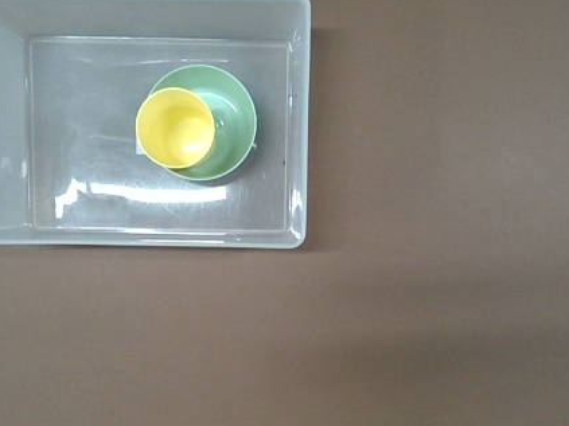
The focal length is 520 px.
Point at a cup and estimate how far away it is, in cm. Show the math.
Position in the image: (174, 128)
Opposite edges: (175, 88), (175, 168)
Span in the image = 168 - 88 = 80 px
Actual span ≈ 7.9 cm
Distance from the camera = focal length * actual span / span in the image = 520 * 7.9 / 80 = 51.4 cm
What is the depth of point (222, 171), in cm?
55.9
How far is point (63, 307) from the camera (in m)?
0.599
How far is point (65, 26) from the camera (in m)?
0.548
